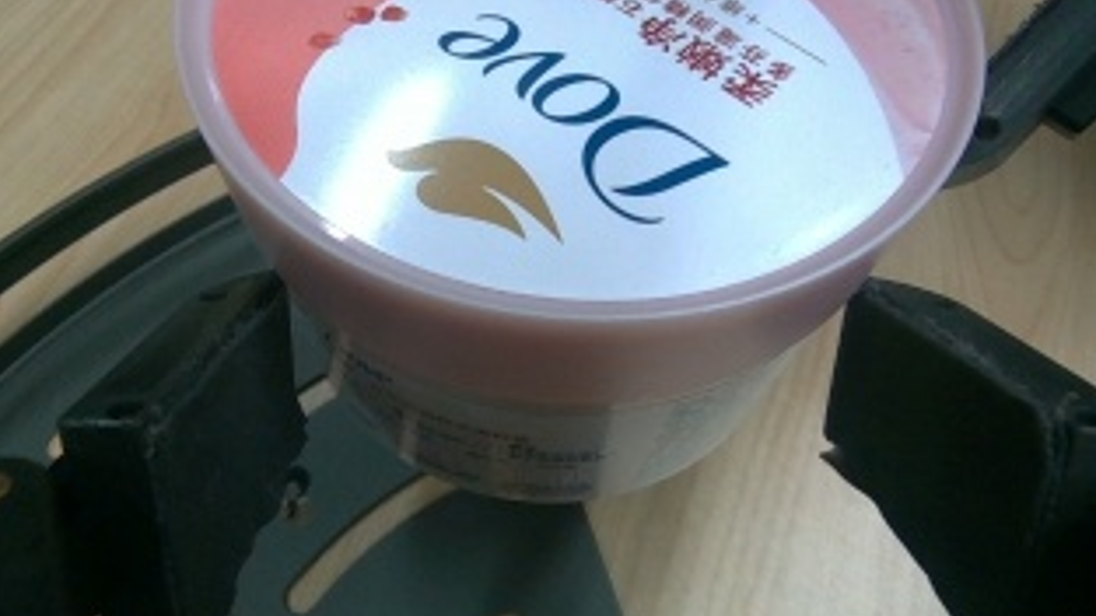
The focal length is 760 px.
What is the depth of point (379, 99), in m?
0.077
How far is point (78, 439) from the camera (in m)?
0.065
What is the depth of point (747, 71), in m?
0.078
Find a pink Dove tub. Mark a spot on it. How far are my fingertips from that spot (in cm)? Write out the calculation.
Where the fingertips would meet: pixel (558, 344), depth ~ 11.4 cm
Pink Dove tub: pixel (583, 99), depth ~ 7.6 cm
Forward = object depth - fingertip depth = 7.6 - 11.4 = -3.8 cm
Right of the fingertips ~ -0.1 cm
Down from the fingertips ~ -2.7 cm
Straight-line distance = sqrt(forward**2 + right**2 + down**2) = sqrt((-3.8)**2 + (-0.1)**2 + (-2.7)**2) = 4.7 cm
